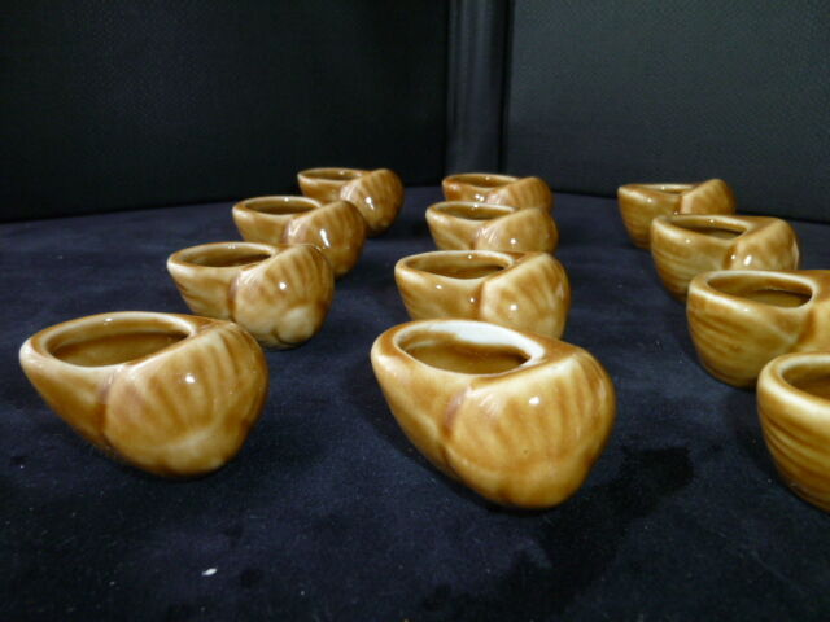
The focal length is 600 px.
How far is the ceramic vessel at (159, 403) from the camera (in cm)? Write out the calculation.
Edge pixels: (20, 367), (268, 388)
True size ≈ 6.4 cm
Size in the image = √((268 − 20)² + (388 − 367)²) = 249 px
Depth = focal length × true size ÷ size in the image = 600 × 6.4 ÷ 249 = 15.4 cm
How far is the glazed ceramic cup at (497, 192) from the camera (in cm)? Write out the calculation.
Edge pixels: (441, 182), (552, 195)
True size ≈ 6.2 cm
Size in the image = √((552 − 441)² + (195 − 182)²) = 112 px
Depth = focal length × true size ÷ size in the image = 600 × 6.2 ÷ 112 = 33.2 cm
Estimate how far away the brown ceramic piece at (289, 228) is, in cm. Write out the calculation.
Edge pixels: (234, 204), (361, 254)
True size ≈ 6.4 cm
Size in the image = √((361 − 234)² + (254 − 204)²) = 136 px
Depth = focal length × true size ÷ size in the image = 600 × 6.4 ÷ 136 = 28.2 cm
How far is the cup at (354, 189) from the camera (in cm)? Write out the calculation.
Edge pixels: (299, 191), (404, 193)
True size ≈ 6.1 cm
Size in the image = √((404 − 299)² + (193 − 191)²) = 105 px
Depth = focal length × true size ÷ size in the image = 600 × 6.1 ÷ 105 = 34.9 cm
